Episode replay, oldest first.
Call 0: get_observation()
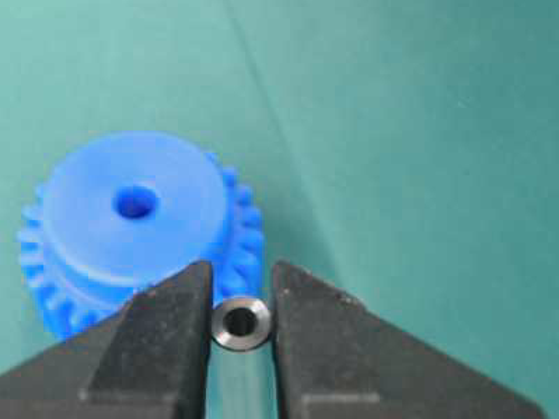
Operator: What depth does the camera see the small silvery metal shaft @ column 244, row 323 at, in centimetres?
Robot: 15.5 cm.
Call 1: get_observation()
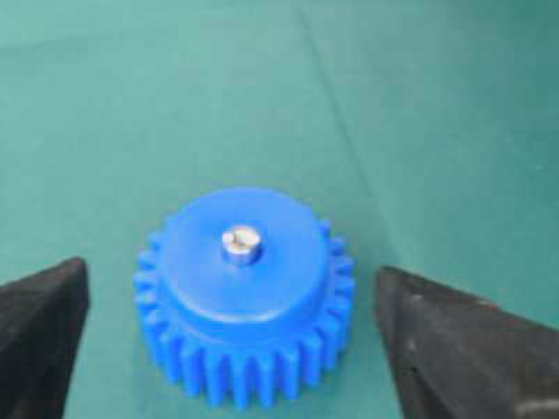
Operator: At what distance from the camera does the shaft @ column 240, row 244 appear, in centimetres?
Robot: 31.0 cm.
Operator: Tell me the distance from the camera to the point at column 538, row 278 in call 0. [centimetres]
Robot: 32.1 cm.
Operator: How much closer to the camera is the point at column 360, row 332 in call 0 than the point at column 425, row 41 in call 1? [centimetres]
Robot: 33.3 cm.
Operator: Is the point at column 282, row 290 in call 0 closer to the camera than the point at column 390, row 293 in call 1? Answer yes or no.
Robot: Yes.
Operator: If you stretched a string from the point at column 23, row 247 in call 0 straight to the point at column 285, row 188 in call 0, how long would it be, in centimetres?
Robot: 10.1 cm.
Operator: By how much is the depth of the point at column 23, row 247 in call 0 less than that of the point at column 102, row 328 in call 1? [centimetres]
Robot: 5.2 cm.
